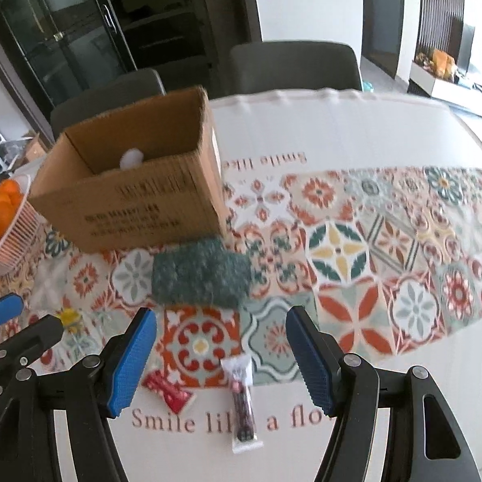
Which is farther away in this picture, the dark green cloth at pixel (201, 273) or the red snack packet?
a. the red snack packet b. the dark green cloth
b
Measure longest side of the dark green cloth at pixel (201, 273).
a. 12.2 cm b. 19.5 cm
a
